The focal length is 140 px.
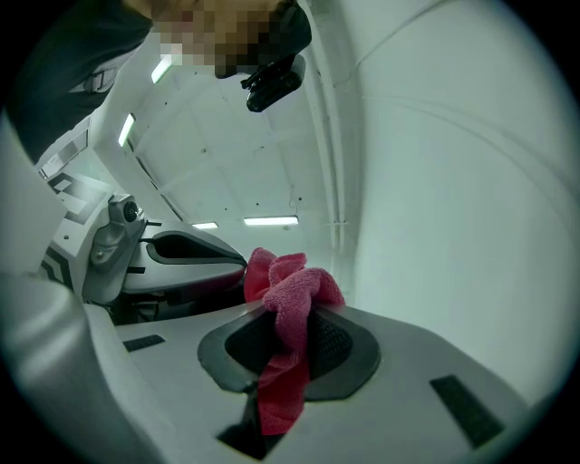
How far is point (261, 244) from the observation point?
406.6 centimetres

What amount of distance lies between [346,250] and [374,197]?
6.610 ft

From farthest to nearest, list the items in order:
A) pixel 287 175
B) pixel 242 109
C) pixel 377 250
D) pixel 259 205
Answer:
pixel 259 205
pixel 287 175
pixel 242 109
pixel 377 250

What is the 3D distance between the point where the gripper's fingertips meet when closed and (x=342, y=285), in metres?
2.983

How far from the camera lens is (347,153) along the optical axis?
168.2 centimetres

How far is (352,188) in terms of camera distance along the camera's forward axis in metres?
2.053

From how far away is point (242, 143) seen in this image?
2.037m

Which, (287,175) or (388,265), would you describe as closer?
(388,265)

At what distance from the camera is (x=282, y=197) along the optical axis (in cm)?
276.4

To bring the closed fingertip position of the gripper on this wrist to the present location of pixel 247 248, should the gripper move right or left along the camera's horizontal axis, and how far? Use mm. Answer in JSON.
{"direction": "left", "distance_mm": 1382}

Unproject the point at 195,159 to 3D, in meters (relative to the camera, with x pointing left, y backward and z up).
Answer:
(2.033, -2.394, 1.589)

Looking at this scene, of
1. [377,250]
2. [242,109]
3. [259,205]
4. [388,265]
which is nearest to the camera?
[388,265]

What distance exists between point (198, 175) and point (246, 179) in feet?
4.166

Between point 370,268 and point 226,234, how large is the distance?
13.794ft

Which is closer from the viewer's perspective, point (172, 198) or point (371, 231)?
point (371, 231)

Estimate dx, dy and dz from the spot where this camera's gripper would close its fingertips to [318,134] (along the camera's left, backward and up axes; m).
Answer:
(-0.303, -1.130, 1.079)

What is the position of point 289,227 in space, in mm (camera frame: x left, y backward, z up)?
(12, -2802, 123)

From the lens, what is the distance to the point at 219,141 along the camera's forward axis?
2056 millimetres

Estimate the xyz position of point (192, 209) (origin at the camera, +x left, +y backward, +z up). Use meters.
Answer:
(3.070, -3.770, 0.733)

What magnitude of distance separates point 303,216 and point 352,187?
4.169ft

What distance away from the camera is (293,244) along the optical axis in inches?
144.94

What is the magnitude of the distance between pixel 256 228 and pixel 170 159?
2.862m

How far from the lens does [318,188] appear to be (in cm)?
241.1

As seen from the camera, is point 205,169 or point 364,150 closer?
point 364,150

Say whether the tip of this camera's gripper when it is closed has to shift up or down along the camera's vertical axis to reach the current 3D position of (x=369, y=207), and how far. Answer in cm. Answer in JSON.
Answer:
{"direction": "up", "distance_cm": 34.3}

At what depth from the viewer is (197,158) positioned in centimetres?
236.9

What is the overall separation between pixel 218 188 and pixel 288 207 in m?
1.713
